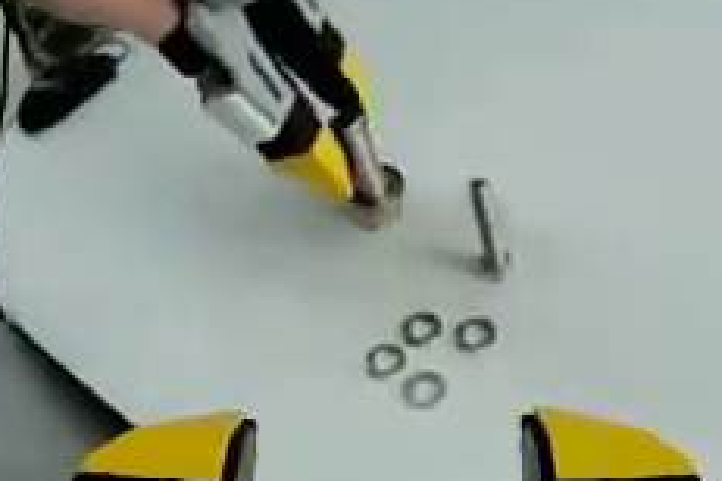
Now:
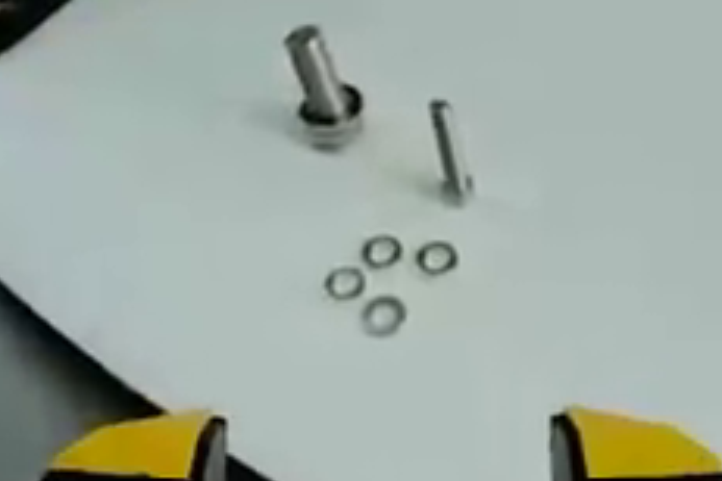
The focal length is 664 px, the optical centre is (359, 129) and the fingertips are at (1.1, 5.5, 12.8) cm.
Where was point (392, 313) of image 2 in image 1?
[433, 388]
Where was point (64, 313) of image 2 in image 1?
[110, 386]
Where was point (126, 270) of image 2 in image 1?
[172, 345]
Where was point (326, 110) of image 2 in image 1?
[367, 191]
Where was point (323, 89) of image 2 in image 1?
[364, 169]
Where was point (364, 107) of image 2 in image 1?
[404, 187]
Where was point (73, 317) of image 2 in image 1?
[119, 389]
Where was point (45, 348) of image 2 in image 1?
[94, 420]
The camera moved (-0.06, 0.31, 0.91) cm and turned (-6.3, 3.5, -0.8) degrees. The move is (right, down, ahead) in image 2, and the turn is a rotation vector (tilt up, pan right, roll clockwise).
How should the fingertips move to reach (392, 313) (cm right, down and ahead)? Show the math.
In image 1: (433, 388)
Lens distortion: too large to triangulate
Depth ≈ 28.0 cm
Right of the camera ≈ 1.4 cm
Down from the camera ≈ 8.0 cm
Offset = (right, down, depth) - fingertips = (1.4, 8.0, 28.0) - (1.1, 5.5, 12.8) = (0.3, 2.5, 15.2) cm
Between the fingers? no
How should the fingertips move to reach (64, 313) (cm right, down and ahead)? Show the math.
In image 1: (110, 386)
Lens distortion: too large to triangulate
Depth ≈ 32.1 cm
Right of the camera ≈ -15.9 cm
Down from the camera ≈ 9.9 cm
Offset = (right, down, depth) - fingertips = (-15.9, 9.9, 32.1) - (1.1, 5.5, 12.8) = (-17.0, 4.4, 19.3) cm
Between the fingers? no
